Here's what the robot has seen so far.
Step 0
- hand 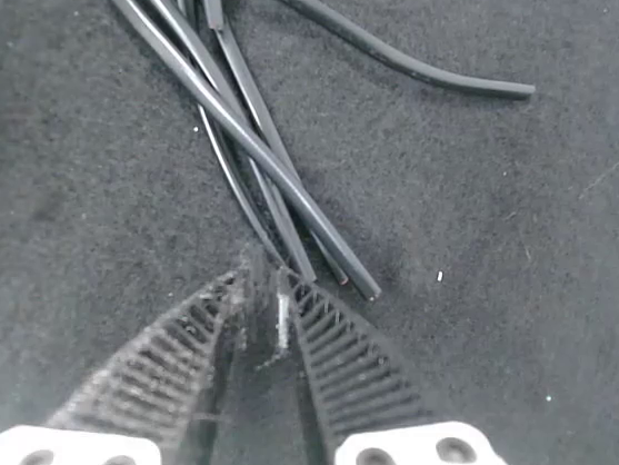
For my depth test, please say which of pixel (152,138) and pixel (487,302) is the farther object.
Pixel (487,302) is deeper.
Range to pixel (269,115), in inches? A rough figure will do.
Somewhere near 5 inches.
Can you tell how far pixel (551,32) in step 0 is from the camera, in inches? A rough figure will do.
6 inches from the camera.
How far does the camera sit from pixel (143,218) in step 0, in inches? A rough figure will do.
Estimated at 5 inches.
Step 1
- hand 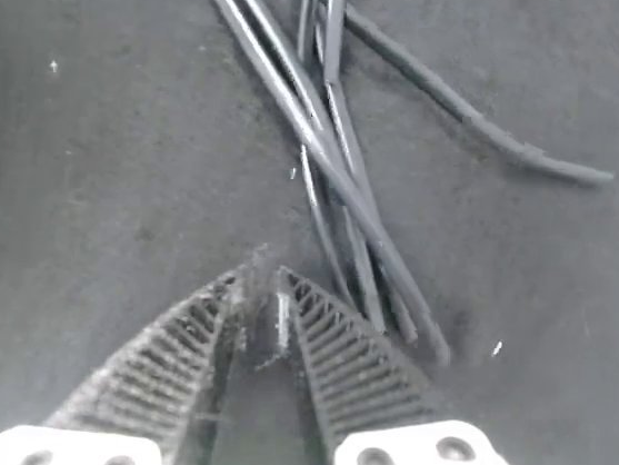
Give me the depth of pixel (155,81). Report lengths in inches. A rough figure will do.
Close to 5 inches.
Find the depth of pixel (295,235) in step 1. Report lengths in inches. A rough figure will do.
Approximately 5 inches.
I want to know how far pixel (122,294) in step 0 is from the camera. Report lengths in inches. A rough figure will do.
Somewhere near 5 inches.
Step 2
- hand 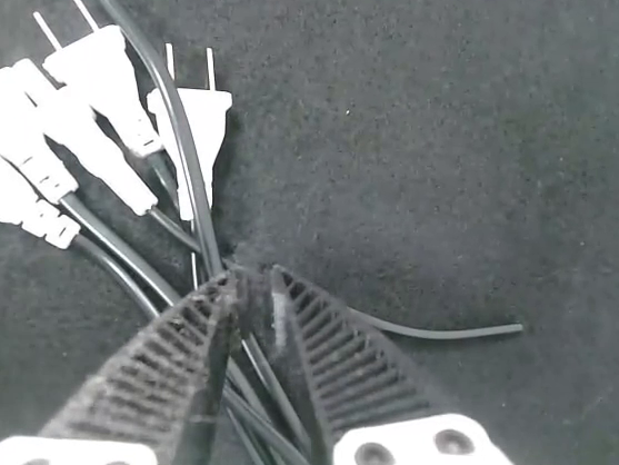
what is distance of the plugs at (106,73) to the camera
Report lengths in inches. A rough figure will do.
Depth: 6 inches.
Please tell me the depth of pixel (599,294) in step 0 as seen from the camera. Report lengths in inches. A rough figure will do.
It's roughly 6 inches from the lens.
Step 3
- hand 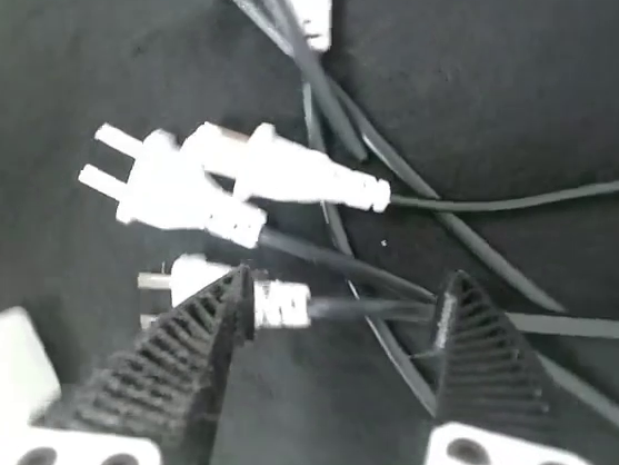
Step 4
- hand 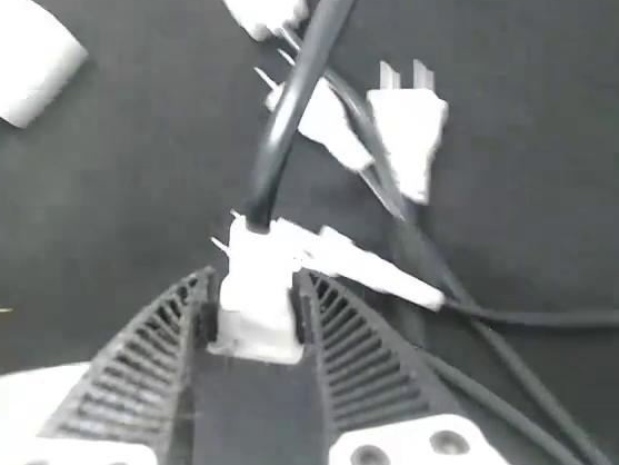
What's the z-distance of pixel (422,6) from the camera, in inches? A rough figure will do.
Roughly 8 inches from the viewpoint.
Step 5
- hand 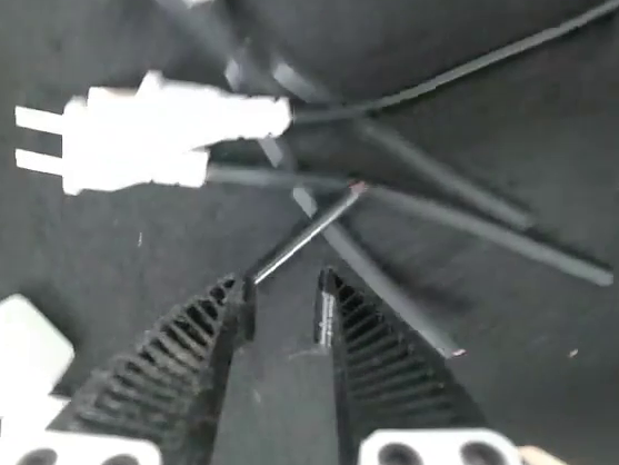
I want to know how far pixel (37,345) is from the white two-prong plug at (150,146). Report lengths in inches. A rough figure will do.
It comes to 3 inches.
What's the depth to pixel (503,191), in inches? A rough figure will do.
That's 6 inches.
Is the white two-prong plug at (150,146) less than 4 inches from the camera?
No.
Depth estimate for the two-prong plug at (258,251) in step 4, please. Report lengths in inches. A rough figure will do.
It's roughly 5 inches from the lens.
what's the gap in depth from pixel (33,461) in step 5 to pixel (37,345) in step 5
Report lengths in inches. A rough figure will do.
Roughly 4 inches farther from the camera.
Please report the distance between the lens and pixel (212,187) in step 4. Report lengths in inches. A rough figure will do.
About 8 inches from the camera.
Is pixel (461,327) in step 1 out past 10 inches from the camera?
No.
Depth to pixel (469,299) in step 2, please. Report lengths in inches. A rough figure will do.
The camera is 7 inches from pixel (469,299) in step 2.
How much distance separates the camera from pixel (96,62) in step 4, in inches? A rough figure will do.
I'd estimate 9 inches.
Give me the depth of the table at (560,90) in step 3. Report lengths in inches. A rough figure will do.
The depth is 5 inches.
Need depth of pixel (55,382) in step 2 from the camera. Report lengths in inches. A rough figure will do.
Roughly 6 inches from the viewpoint.
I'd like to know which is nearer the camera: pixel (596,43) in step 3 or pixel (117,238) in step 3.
Pixel (596,43) in step 3 is nearer.
